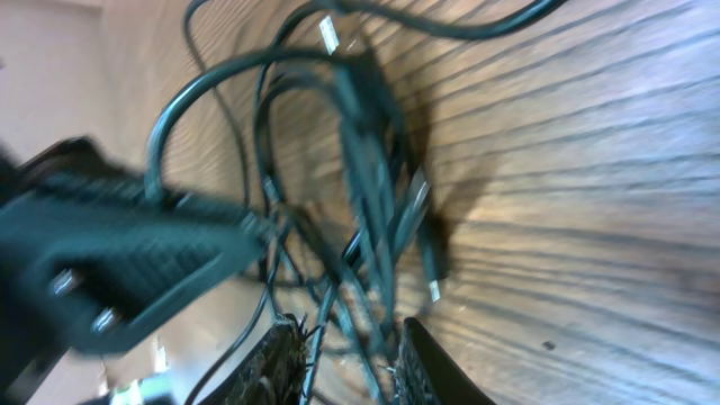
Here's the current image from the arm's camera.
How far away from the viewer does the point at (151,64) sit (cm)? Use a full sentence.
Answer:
The image puts the point at (151,64) at a depth of 46.0 cm.
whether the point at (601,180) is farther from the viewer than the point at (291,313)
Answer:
nope
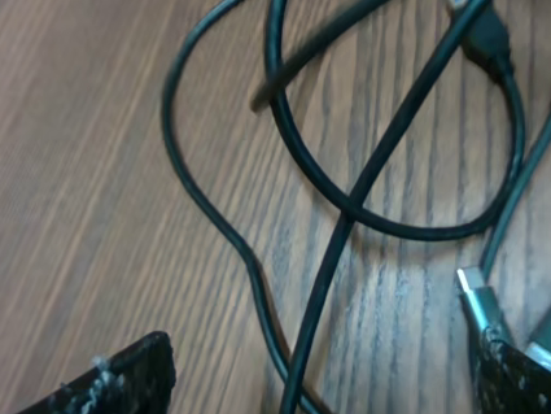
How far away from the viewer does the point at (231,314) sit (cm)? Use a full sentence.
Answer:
The image puts the point at (231,314) at a depth of 15.9 cm.
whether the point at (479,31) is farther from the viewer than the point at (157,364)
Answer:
yep
